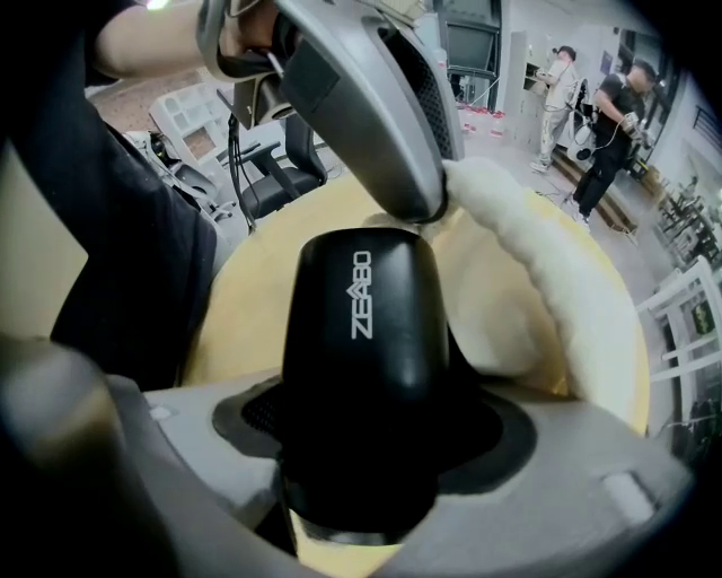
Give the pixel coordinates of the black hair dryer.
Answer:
[361, 329]

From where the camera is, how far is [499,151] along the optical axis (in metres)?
1.722

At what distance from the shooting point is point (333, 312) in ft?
0.344
